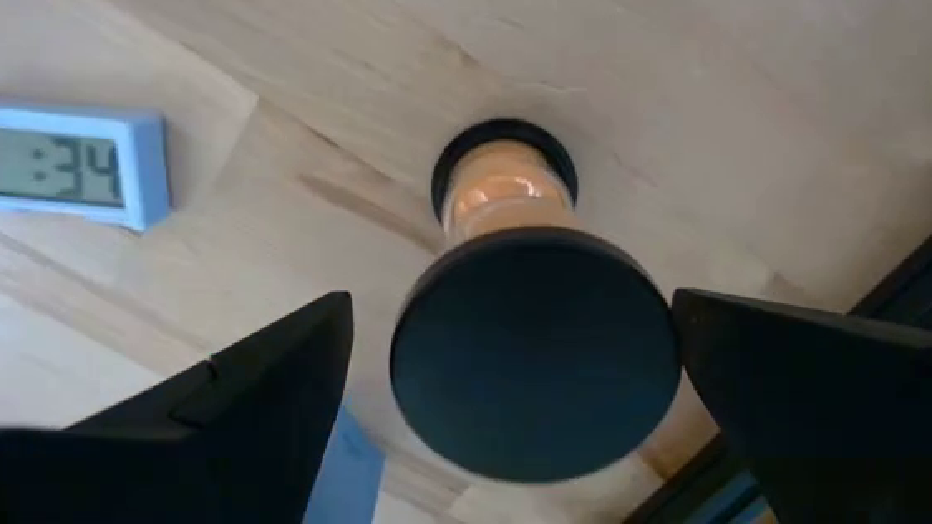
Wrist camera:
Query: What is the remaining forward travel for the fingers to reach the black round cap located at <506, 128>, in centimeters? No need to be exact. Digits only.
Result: 7
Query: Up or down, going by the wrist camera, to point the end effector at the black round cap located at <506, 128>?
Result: up
